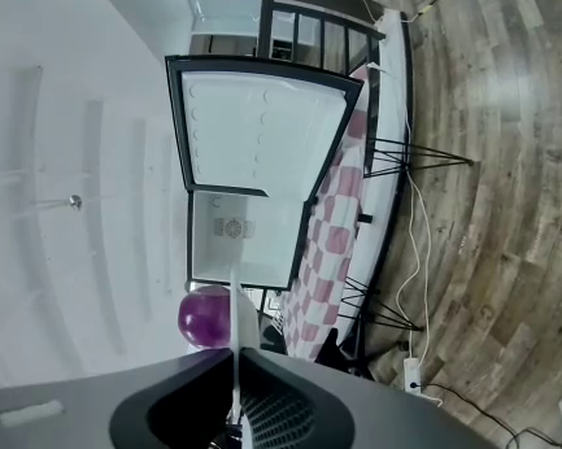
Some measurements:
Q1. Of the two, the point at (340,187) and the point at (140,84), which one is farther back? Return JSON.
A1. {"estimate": "point at (140,84)"}

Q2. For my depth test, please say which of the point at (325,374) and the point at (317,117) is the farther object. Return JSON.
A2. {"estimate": "point at (317,117)"}

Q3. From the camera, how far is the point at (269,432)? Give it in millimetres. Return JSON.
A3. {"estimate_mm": 61}

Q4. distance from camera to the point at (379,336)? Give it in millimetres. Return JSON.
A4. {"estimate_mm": 1205}

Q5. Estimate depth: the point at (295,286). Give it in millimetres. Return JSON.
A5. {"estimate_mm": 898}

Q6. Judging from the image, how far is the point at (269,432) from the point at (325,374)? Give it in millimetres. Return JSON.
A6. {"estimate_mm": 40}

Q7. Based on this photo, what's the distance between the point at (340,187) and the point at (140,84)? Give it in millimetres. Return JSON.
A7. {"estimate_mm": 3649}

